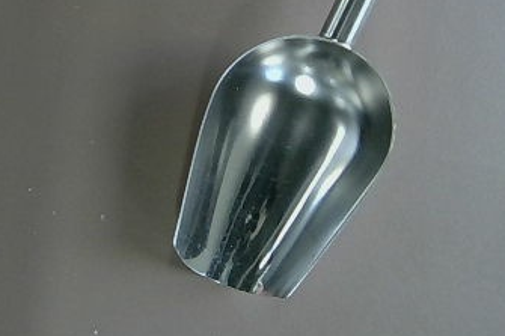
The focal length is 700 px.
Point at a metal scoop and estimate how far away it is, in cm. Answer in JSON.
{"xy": [297, 124], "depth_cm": 37.4}
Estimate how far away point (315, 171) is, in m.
0.371
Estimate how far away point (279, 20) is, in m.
0.400
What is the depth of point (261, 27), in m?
0.399
